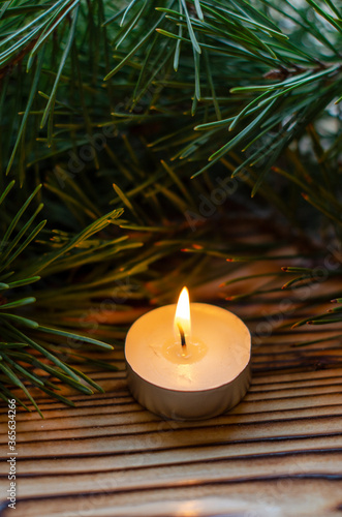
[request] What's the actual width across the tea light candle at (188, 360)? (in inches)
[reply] 1.5 in
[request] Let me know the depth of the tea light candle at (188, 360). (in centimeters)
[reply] 22.4 cm
